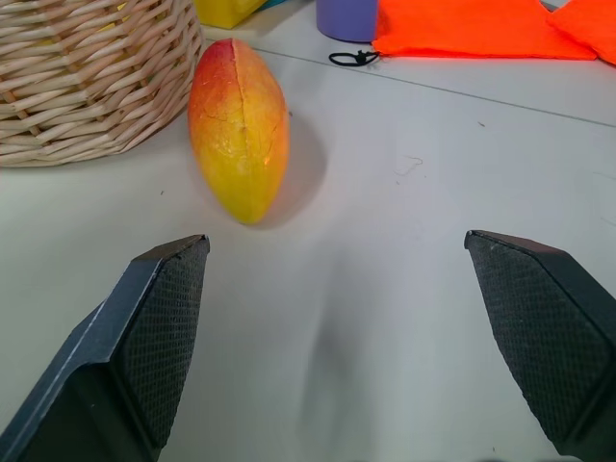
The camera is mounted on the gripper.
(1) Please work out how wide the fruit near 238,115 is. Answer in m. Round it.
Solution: approx. 0.05 m
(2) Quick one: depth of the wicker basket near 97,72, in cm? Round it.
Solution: approx. 19 cm
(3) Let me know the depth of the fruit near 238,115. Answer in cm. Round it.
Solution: approx. 17 cm
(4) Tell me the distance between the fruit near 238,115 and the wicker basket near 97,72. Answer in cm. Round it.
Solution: approx. 8 cm
